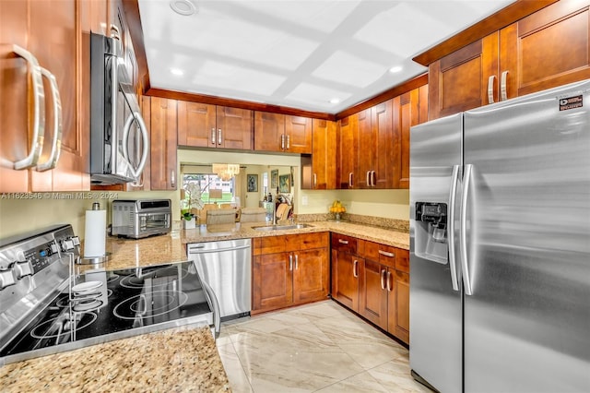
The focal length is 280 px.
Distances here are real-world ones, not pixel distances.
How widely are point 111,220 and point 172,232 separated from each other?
576 mm

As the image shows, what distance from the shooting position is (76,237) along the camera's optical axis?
1529mm

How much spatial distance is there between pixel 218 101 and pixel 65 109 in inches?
102

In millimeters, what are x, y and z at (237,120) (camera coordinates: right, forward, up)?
(-648, 3135, 855)

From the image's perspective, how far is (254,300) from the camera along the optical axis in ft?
9.78

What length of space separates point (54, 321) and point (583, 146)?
2104 mm

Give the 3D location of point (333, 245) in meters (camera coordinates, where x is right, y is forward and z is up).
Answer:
(0.46, 3.34, -0.59)

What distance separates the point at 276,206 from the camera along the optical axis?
3.75m

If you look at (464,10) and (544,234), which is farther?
(464,10)

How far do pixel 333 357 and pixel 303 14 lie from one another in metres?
2.47

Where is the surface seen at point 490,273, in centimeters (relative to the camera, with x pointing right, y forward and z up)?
(101, 144, -40)

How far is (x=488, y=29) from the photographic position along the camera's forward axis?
1.68 meters

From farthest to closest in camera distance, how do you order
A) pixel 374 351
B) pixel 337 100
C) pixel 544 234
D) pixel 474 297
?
pixel 337 100 > pixel 374 351 > pixel 474 297 > pixel 544 234

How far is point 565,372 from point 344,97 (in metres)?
2.65

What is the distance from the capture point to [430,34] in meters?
1.80

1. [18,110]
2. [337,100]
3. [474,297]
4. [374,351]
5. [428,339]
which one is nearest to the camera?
[18,110]

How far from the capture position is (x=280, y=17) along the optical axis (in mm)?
1615

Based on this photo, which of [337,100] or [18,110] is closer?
[18,110]

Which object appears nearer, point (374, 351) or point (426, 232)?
point (426, 232)

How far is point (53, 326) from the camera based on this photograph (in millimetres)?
912

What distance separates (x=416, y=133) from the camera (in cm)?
192

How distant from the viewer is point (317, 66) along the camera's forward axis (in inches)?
88.8

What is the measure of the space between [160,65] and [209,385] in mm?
2339
